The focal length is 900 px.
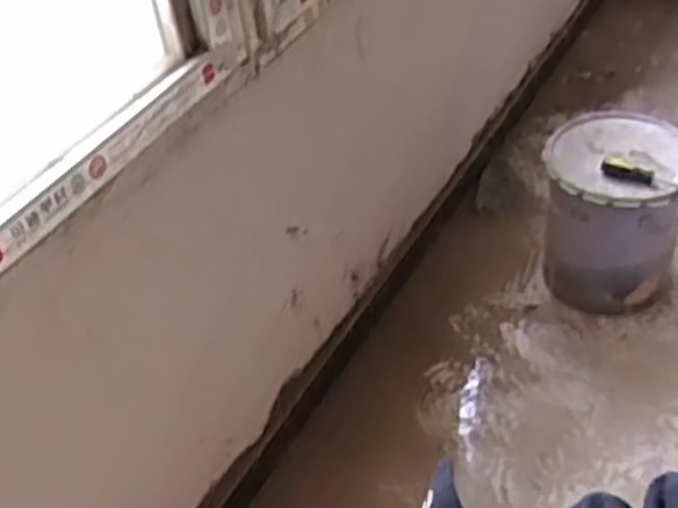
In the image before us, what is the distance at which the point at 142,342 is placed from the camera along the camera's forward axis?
1.253m

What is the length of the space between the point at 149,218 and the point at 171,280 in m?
0.117

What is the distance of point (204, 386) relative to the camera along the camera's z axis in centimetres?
139.2

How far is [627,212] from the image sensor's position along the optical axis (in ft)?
5.439

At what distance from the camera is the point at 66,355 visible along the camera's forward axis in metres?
1.125

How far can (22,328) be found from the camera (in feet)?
3.353

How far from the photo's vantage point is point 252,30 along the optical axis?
1.206 m

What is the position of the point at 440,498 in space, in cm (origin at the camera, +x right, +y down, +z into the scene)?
(4.3, 10.5, 38.6)

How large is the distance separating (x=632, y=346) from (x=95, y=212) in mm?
1136

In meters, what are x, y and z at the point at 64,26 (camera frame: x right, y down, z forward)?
(-0.344, -0.286, 1.134)

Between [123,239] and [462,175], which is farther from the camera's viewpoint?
[462,175]

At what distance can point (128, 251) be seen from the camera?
115.8 cm

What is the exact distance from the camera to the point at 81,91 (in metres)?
1.169

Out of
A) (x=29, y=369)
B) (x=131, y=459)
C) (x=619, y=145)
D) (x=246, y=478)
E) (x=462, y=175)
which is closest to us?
(x=29, y=369)

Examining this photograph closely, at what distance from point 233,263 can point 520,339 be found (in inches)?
26.72

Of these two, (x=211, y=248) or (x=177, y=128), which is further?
(x=211, y=248)

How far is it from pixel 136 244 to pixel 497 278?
3.344 feet

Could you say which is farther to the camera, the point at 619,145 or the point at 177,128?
the point at 619,145

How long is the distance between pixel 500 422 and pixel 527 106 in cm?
94.0

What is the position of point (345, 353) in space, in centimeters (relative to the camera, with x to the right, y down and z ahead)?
(1.2, 19.2, 174.9)

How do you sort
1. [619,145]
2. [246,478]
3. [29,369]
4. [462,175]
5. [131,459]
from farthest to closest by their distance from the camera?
1. [462,175]
2. [619,145]
3. [246,478]
4. [131,459]
5. [29,369]

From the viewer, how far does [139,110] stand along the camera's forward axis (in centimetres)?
106.3

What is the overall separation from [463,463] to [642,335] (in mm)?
466
